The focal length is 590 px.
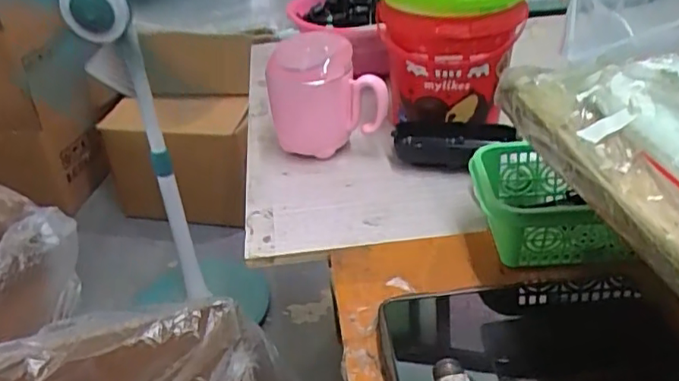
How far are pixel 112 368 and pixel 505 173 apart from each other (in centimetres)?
53.0

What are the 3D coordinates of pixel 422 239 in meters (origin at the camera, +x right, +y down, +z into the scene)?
(0.063, 0.037, 0.445)

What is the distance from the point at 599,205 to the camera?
26.0 cm

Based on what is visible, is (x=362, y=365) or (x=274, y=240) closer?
(x=362, y=365)

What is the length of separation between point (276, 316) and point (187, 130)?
0.589m

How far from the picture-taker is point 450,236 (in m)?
0.446

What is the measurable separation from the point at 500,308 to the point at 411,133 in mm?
197

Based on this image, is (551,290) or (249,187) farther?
(249,187)

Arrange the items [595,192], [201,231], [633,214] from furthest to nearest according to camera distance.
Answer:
[201,231], [595,192], [633,214]

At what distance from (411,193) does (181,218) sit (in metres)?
0.905

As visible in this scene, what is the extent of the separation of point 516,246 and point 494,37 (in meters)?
0.207

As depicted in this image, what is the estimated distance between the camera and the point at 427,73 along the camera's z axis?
52.5 centimetres

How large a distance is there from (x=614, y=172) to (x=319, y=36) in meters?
0.327

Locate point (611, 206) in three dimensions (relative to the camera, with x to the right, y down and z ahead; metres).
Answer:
(0.116, 0.007, 0.251)

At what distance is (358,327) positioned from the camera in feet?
1.225

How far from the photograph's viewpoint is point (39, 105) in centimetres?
162.6

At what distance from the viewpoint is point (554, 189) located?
452 millimetres

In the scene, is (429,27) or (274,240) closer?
(274,240)

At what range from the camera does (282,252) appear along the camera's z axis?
44.1 cm

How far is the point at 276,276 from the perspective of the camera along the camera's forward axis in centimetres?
136.3

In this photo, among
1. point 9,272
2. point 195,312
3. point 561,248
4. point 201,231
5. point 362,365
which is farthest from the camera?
point 201,231

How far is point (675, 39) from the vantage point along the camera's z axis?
16.49 inches

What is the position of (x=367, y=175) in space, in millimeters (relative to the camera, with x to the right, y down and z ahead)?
(25, -13, 526)
